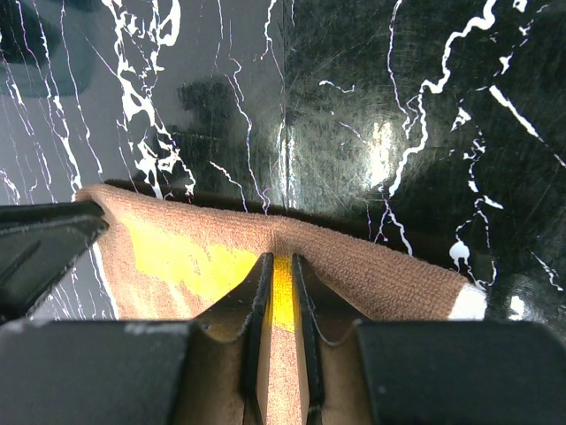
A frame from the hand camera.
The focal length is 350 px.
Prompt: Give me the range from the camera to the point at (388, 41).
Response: It's about 10.2 cm away.

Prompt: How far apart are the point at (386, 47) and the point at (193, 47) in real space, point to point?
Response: Best guess: 8.5 cm.

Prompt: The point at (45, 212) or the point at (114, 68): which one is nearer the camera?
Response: Going with the point at (114, 68).

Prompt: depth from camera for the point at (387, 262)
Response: It's 11.8 cm away.

